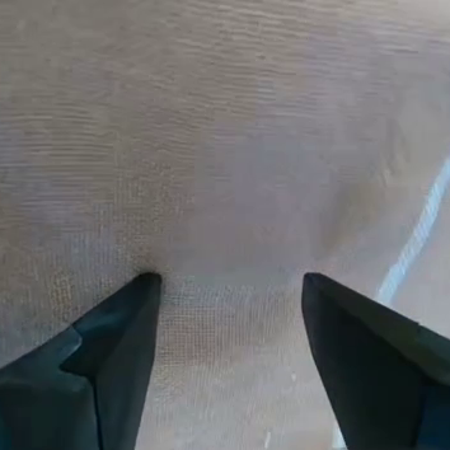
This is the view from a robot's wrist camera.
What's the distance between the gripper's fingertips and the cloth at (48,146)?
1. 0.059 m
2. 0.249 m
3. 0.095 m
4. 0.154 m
1.
